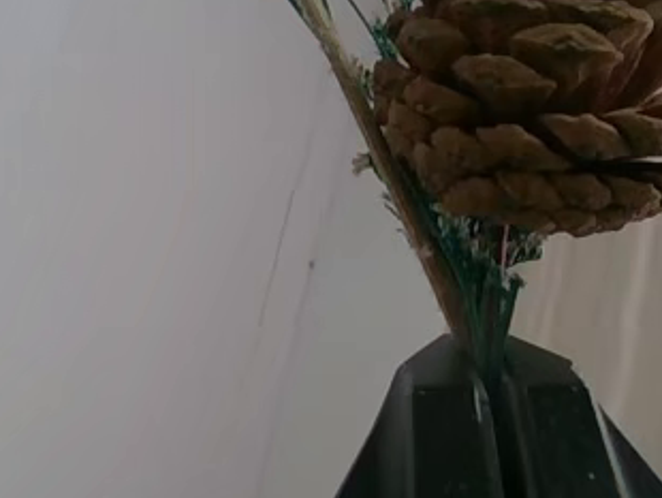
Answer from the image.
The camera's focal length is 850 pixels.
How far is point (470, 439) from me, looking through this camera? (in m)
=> 0.073 meters
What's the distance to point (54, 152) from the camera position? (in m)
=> 0.909 meters
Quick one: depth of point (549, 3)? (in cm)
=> 9.3 centimeters
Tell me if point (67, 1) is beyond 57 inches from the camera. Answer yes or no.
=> No
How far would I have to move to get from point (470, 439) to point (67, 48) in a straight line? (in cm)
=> 90.5 centimeters
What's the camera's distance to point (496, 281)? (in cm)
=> 9.5 centimeters
